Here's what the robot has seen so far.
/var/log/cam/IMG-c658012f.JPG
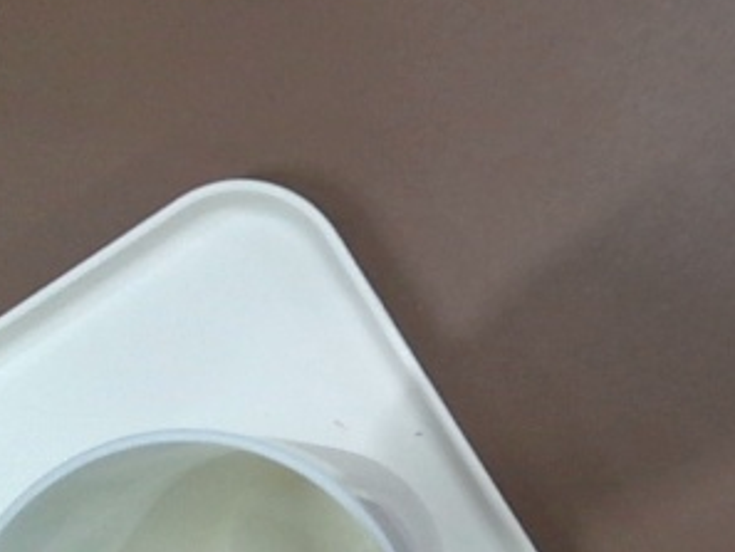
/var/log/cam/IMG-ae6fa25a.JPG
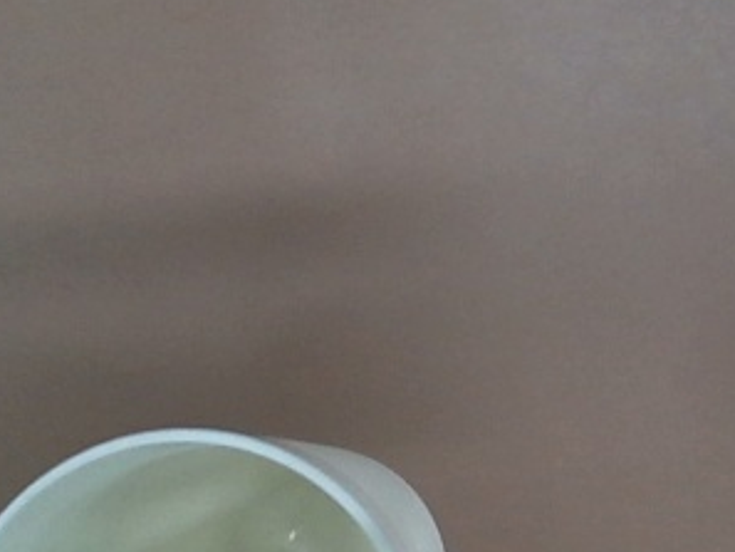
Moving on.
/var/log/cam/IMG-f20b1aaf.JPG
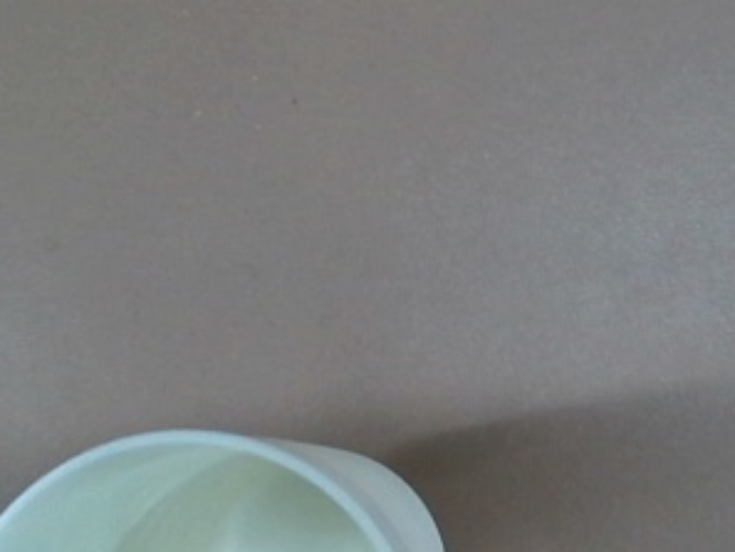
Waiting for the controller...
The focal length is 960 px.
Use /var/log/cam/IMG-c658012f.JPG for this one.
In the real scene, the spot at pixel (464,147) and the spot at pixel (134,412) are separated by 4.9 inches, point to point.
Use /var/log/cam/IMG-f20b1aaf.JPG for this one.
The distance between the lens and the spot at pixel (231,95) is 10.2 inches.
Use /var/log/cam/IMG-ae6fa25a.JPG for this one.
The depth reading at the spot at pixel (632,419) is 17.1 inches.
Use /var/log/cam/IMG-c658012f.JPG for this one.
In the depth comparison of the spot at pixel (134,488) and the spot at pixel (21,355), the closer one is the spot at pixel (134,488).
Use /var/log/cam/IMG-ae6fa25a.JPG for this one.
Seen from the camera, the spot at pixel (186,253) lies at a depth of 17.3 inches.
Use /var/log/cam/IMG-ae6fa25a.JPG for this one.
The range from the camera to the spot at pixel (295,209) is 17.1 inches.
